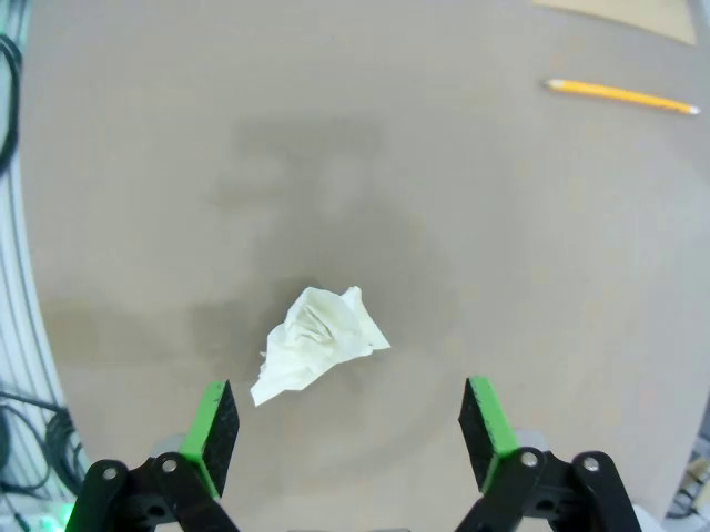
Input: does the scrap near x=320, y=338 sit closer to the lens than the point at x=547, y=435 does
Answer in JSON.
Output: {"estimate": true}
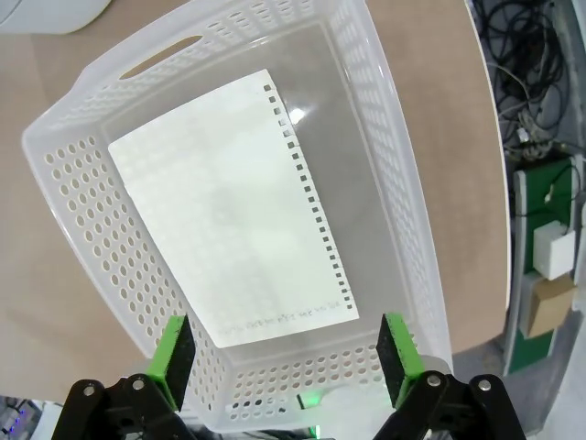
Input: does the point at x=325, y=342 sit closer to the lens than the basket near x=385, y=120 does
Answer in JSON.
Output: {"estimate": false}
